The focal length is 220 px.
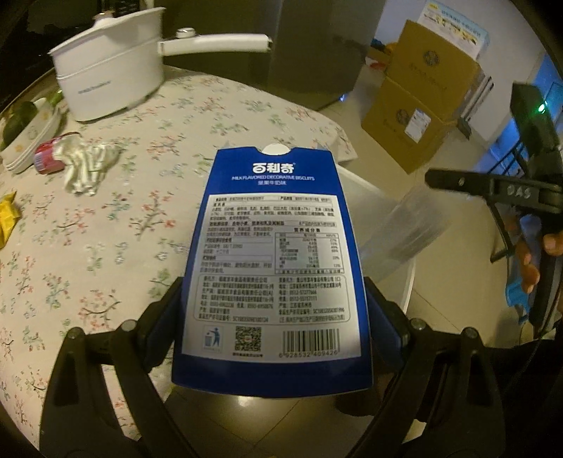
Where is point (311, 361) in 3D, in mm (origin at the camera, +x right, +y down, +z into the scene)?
(16, 58, 75)

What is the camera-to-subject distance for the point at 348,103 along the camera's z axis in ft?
3.368

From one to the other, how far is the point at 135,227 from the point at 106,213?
4.8 cm

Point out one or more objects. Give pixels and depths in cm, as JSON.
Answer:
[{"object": "blue biscuit box", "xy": [273, 253], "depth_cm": 10.5}, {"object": "tabletop", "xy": [140, 224], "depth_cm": 18.9}]

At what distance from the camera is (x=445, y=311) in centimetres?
50.5

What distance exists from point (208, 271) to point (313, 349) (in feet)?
0.197

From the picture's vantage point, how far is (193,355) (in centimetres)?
7.6

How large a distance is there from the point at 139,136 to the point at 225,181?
0.727 ft

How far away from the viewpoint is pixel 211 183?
135mm

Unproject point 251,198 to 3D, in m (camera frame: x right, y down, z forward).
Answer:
(-0.012, -0.013, 0.126)

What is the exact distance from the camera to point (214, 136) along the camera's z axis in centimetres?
26.6

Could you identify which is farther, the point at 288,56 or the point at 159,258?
the point at 288,56

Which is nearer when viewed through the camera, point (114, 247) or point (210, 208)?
point (210, 208)

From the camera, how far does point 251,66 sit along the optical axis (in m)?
0.449

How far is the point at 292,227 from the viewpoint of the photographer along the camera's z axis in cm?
11.4

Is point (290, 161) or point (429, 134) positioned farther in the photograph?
point (429, 134)

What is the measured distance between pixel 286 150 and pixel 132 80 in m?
0.319

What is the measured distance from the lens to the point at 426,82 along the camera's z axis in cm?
52.3
